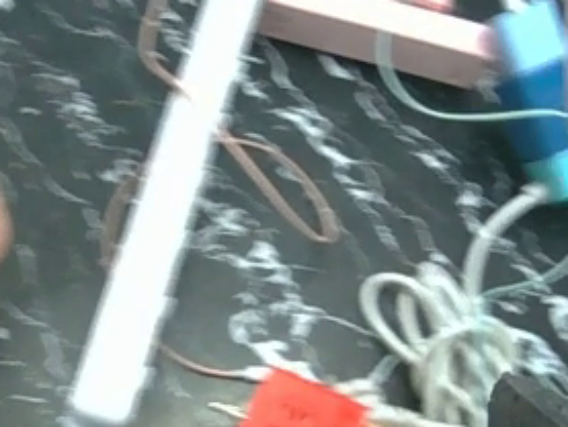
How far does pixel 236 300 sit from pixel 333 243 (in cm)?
8.1

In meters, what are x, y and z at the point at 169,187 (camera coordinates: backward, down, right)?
(-0.491, -0.013, -0.064)

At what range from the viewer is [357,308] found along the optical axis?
1.905 ft

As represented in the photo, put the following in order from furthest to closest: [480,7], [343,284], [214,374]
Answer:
[480,7], [343,284], [214,374]

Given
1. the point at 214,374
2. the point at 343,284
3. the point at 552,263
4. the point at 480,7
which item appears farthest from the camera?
the point at 480,7

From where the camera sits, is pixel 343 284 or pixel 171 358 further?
pixel 343 284

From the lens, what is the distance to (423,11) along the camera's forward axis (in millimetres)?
653

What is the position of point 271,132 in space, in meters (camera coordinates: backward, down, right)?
(-0.635, -0.056, -0.009)

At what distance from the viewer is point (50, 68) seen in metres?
0.620

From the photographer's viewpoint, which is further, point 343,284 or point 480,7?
point 480,7

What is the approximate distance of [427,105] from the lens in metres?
0.679

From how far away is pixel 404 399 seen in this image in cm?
55.5

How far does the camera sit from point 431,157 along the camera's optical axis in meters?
0.657

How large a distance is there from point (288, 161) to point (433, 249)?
0.386 ft

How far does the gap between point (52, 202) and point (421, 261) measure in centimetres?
25.0

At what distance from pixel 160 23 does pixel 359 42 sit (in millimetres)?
146

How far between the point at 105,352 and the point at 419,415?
0.699ft

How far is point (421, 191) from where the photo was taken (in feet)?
2.096

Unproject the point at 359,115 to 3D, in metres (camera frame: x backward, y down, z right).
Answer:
(-0.661, -0.070, 0.055)

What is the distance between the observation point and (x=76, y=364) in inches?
20.40

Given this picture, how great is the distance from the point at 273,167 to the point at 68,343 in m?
0.191

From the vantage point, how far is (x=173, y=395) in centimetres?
52.3

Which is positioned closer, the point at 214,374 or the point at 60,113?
the point at 214,374
